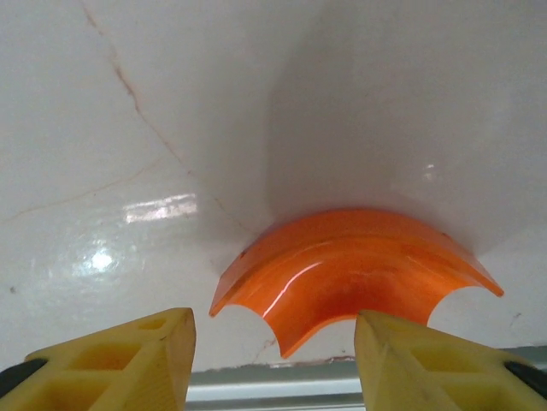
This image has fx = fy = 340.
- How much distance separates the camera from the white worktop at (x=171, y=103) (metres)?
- 0.097 m
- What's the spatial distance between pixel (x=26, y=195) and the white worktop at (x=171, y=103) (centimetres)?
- 6.3 cm
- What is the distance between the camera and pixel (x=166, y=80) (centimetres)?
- 9.5 cm
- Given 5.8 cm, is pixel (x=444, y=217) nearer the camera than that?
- No
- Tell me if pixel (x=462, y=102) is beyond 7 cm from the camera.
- Yes
